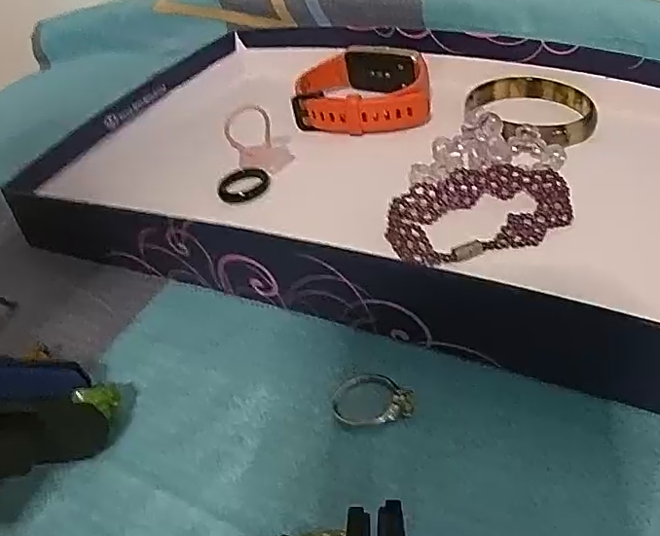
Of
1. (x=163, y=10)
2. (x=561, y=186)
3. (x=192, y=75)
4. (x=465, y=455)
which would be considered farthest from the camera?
(x=163, y=10)

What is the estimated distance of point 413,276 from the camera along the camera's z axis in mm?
149

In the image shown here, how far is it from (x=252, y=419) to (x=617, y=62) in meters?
0.232

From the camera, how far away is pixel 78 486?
0.490 ft

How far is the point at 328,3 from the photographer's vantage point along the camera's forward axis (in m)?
0.391

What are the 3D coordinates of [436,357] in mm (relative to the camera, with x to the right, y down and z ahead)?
(30, 25, 163)

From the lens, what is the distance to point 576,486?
0.409 feet

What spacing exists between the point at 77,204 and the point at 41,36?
45.9 centimetres

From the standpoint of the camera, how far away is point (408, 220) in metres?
0.207

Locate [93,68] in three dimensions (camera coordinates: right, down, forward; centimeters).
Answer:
(-21.0, -18.5, 48.8)

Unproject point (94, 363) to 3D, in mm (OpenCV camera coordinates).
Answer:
(-79, 29, 188)

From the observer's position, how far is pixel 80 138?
273 millimetres

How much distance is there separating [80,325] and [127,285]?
2.3 centimetres

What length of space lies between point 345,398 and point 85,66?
0.477 m

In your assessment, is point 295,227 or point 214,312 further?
point 295,227

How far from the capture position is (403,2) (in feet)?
1.190

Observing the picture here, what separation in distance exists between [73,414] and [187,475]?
35 millimetres

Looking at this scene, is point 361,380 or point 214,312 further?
point 214,312

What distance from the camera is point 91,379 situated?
182 mm

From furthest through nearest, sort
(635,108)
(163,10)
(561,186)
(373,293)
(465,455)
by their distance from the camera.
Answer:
1. (163,10)
2. (635,108)
3. (561,186)
4. (373,293)
5. (465,455)

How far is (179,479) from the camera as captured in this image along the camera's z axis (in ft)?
0.481

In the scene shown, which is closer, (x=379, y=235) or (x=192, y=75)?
(x=379, y=235)
